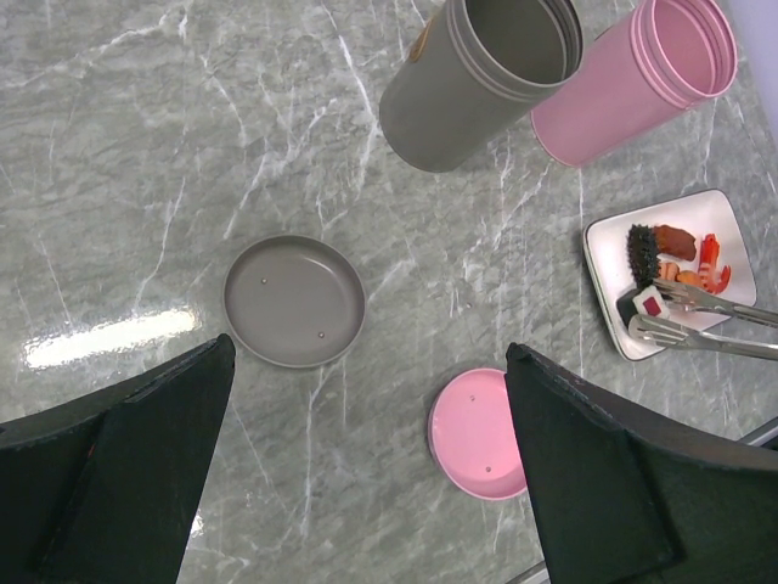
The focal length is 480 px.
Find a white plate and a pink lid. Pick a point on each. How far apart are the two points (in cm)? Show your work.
White plate: at (703, 213), depth ≈ 58.1 cm
Pink lid: at (474, 447), depth ≈ 43.1 cm
Difference in the image plane ≈ 39.2 cm
Depth difference = 58.1 - 43.1 = 15.0 cm
Distance = √(difference in the image plane² + depth difference²) = √(39.2² + 15.0²) = 42.0 cm
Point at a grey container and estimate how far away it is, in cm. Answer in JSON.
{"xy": [488, 60], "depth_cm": 31.6}
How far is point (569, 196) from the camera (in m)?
0.531
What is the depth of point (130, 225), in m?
0.362
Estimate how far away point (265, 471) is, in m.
0.373
